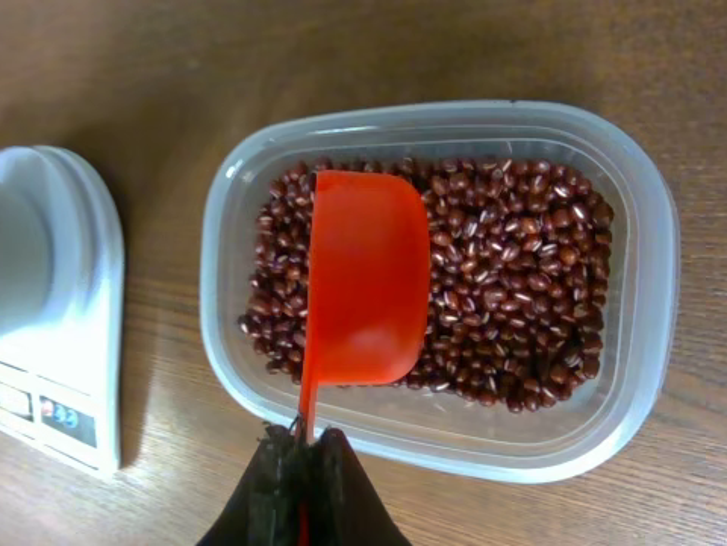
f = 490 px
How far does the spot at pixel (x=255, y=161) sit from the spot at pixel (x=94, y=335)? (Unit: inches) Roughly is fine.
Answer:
8 inches
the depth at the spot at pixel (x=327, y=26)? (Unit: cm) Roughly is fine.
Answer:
26 centimetres
